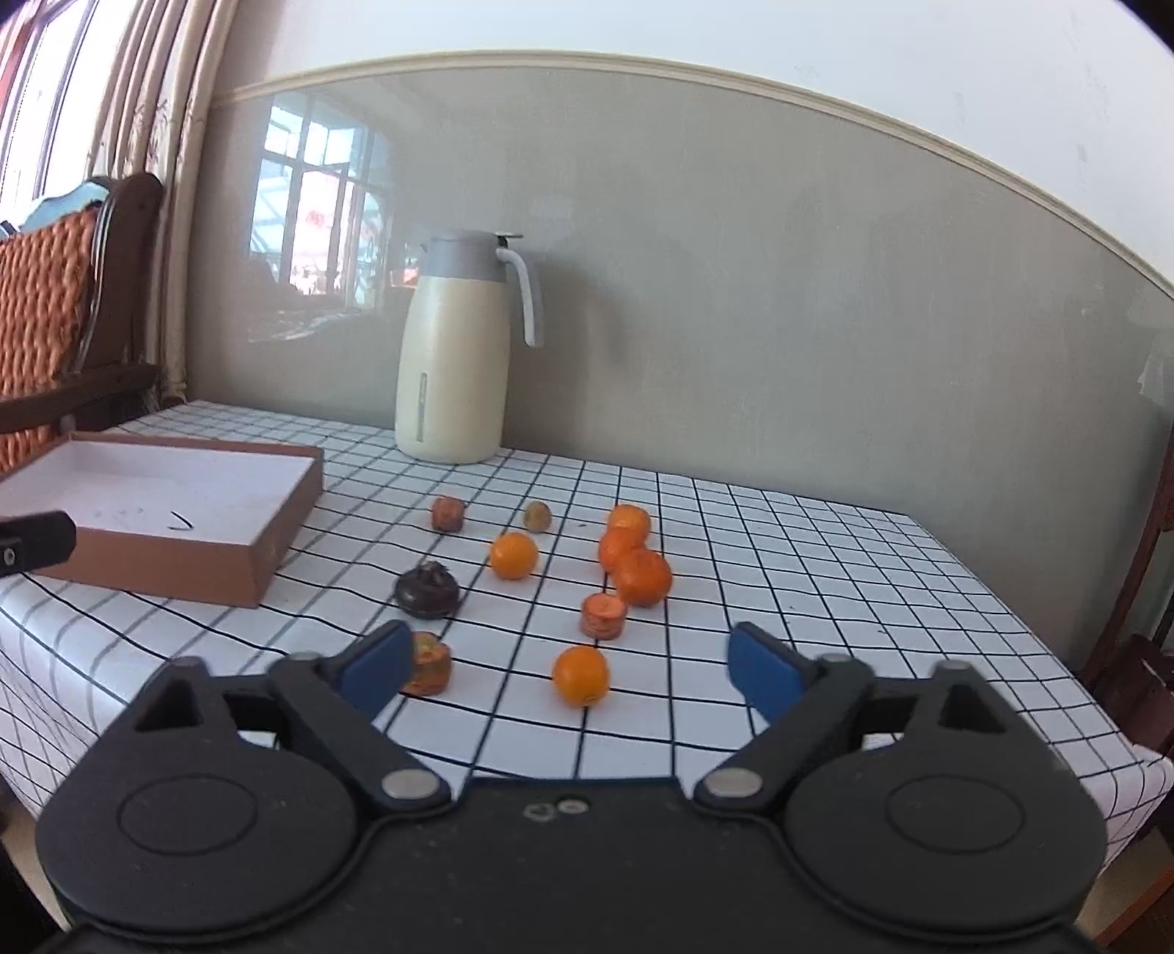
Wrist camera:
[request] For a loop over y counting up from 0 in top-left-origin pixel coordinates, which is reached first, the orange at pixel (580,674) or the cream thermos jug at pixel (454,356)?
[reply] the cream thermos jug
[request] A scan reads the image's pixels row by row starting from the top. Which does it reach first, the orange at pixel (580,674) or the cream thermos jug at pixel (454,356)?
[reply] the cream thermos jug
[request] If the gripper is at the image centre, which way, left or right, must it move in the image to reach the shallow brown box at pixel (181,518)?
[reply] left
